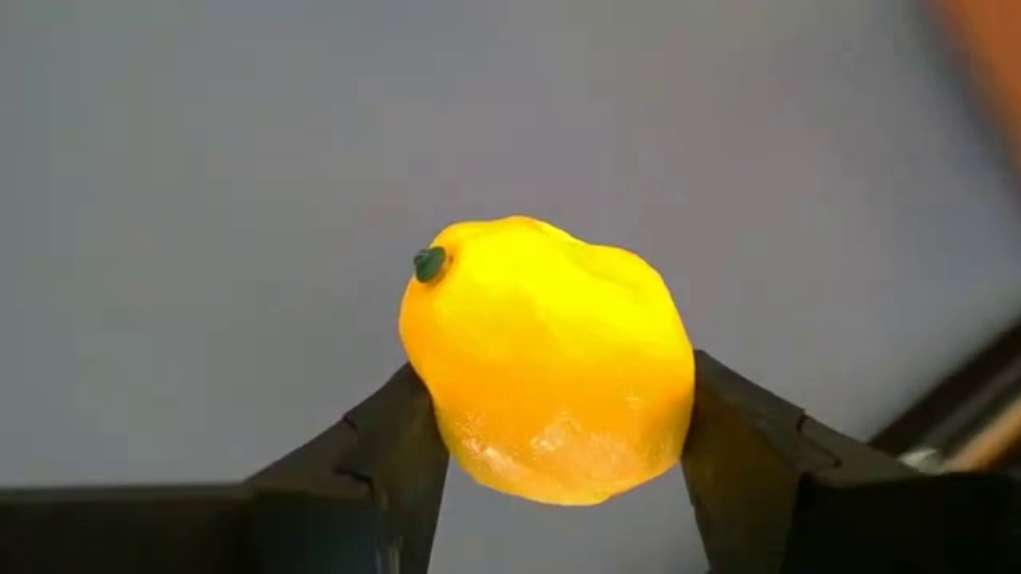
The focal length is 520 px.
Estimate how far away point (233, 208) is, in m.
0.19
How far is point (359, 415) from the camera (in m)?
0.07
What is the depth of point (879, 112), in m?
0.25
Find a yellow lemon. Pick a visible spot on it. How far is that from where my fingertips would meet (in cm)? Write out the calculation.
Where the fingertips would meet: pixel (561, 374), depth ≈ 10.9 cm
Yellow lemon: pixel (547, 345), depth ≈ 8.7 cm
Ahead = object depth − fingertip depth = 8.7 − 10.9 = -2.2 cm
Right of the fingertips ≈ -0.4 cm
Down from the fingertips ≈ -0.9 cm
Total distance = √(ahead² + right² + down²) = √((-2.2)² + (-0.4)² + (-0.9)²) = 2.4 cm
